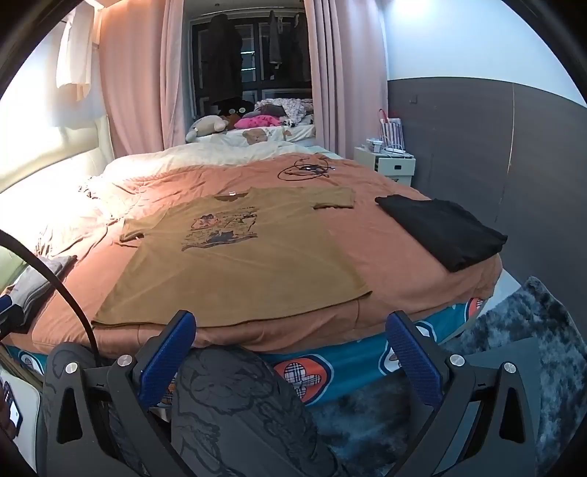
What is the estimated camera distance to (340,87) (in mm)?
1535

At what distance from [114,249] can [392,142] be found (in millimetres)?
2036

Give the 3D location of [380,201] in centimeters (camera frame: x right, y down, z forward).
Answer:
(25.3, -12.6, 61.8)

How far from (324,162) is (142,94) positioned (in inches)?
60.08

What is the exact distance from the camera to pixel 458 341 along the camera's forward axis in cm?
53.9

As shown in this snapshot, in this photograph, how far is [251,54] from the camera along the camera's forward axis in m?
1.953

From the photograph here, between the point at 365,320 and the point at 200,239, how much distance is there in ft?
1.299

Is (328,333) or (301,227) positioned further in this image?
(301,227)

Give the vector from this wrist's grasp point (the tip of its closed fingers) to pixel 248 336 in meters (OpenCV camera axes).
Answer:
(-0.062, 0.093, 0.181)

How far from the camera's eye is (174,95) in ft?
4.194

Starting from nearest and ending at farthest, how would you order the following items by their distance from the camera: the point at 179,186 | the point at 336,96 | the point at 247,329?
1. the point at 247,329
2. the point at 179,186
3. the point at 336,96

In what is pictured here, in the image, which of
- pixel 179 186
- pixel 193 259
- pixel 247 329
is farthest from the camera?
pixel 179 186

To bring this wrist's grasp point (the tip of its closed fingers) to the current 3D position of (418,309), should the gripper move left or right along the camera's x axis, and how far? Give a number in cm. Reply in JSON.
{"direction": "right", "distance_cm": 24.0}

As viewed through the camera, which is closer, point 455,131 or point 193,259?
point 193,259

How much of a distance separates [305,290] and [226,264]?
0.526ft

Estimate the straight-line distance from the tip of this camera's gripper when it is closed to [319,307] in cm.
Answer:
21.1

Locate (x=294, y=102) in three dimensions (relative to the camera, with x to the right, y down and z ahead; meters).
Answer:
(0.030, -1.325, 1.848)

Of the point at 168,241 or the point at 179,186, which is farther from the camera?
the point at 179,186

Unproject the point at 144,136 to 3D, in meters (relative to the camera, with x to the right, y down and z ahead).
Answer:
(-1.192, -0.888, 1.455)

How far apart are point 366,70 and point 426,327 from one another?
202.5 cm

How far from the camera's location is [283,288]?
0.363 metres

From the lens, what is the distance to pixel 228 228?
1.823 ft

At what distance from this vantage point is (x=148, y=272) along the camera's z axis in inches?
15.97

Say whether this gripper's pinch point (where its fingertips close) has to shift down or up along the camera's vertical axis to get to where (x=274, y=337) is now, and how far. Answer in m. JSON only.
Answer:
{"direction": "down", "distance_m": 0.096}

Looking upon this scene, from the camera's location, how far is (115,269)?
0.443 metres

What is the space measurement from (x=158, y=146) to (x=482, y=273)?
80.98 inches

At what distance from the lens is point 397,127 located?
166.8 cm
